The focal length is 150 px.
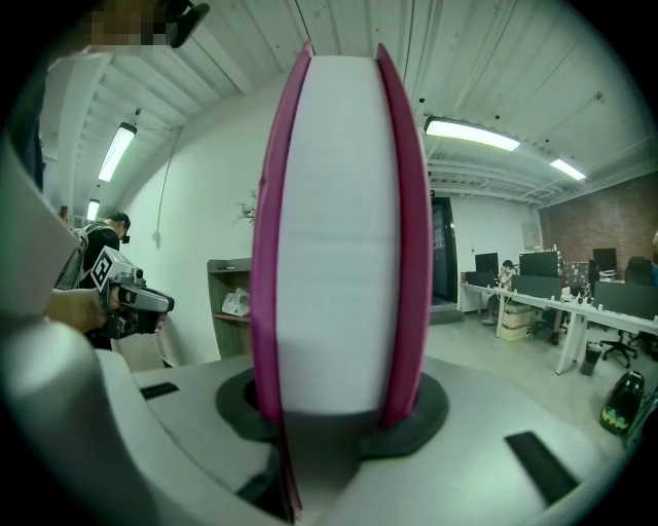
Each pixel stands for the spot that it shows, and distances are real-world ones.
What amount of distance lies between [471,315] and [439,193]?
2617mm

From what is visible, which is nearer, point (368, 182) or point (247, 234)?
point (368, 182)

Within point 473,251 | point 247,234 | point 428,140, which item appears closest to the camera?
point 247,234

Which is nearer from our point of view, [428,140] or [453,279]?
[428,140]

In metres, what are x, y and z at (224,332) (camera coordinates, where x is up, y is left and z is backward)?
(-0.358, 0.544, -0.671)

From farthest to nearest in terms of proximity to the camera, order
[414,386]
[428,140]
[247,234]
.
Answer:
[428,140] > [247,234] > [414,386]

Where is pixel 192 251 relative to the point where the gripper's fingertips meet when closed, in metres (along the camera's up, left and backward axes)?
(0.142, 1.021, -0.831)

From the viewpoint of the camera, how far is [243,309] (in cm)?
61.8

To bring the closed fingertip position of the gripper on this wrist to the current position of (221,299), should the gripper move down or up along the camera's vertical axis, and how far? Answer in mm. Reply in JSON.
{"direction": "down", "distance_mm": 130}

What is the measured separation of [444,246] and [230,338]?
3.748m

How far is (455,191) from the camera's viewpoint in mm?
2422

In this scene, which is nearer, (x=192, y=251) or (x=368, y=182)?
(x=368, y=182)

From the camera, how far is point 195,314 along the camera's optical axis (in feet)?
3.024

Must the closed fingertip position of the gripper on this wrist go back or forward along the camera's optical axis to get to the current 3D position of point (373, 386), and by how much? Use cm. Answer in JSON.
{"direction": "back", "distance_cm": 5.7}

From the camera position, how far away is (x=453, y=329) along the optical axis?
214.9 centimetres

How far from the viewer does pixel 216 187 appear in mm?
971

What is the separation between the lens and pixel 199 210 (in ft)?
3.158

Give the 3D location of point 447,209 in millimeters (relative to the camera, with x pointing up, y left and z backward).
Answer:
(1128, -2451, -2687)

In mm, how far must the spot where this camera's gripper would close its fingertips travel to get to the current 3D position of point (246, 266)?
740

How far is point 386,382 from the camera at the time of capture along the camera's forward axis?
0.164 feet

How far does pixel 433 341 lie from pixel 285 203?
2.804 meters

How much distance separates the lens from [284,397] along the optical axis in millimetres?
49

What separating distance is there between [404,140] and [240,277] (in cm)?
83.6

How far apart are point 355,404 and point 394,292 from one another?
0.049 meters

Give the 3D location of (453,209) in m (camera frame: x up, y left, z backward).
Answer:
(1.127, -2.577, -2.634)

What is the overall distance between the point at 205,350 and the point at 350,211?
4.783ft

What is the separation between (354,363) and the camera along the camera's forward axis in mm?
50
